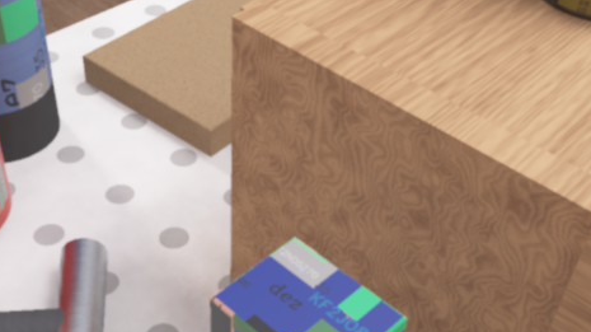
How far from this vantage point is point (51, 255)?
49.7 centimetres

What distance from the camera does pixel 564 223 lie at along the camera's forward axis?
26.9 centimetres

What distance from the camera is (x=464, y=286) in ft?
1.036

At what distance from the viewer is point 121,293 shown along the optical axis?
47.8cm

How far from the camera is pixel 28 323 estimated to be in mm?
427

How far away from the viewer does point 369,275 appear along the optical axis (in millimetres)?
353
